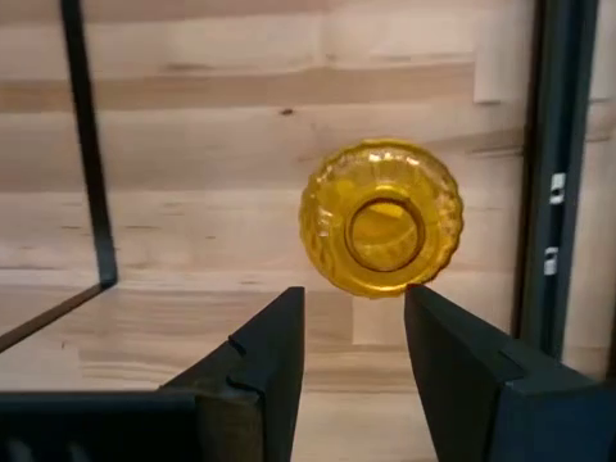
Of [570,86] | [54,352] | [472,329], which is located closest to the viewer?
[472,329]

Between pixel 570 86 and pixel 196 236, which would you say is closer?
pixel 570 86

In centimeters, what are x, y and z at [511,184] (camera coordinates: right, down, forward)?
(10.8, -2.5, 21.7)

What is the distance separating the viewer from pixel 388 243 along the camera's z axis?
136 mm

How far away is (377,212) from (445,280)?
0.115 metres

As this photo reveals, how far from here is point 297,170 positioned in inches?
8.93

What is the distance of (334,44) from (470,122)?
0.081 metres

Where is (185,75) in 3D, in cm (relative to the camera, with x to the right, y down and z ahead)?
(-6.5, -8.3, 22.2)

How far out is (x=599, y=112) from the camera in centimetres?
20.5

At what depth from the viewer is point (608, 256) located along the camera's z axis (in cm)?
21.9

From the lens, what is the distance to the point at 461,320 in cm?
8.2

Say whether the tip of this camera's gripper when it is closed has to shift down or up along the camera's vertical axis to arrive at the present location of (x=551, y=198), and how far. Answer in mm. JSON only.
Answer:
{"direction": "up", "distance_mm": 35}

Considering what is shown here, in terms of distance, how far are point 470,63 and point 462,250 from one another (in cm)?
9.7

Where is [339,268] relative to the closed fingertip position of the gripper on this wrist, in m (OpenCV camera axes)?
(-0.002, -0.006, 0.031)

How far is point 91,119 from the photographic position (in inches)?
9.13

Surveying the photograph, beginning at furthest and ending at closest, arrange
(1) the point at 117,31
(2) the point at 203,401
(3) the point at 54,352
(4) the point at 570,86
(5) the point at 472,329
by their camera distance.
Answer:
(3) the point at 54,352 > (1) the point at 117,31 > (4) the point at 570,86 > (5) the point at 472,329 > (2) the point at 203,401

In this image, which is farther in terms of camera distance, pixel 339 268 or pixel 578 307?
pixel 578 307

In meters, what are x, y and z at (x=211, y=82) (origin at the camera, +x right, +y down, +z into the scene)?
(-0.051, -0.079, 0.222)

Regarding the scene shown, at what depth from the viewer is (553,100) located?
194 millimetres

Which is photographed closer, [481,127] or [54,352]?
[481,127]

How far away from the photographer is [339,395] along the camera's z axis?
0.252 meters

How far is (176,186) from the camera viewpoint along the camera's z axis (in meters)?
0.235

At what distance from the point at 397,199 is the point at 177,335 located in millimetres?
177

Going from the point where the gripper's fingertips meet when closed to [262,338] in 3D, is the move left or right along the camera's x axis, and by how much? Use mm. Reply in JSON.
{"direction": "left", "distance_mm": 21}

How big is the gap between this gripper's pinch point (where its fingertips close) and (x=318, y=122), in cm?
13.6

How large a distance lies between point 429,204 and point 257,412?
0.097 metres

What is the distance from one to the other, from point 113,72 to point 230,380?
0.717 feet
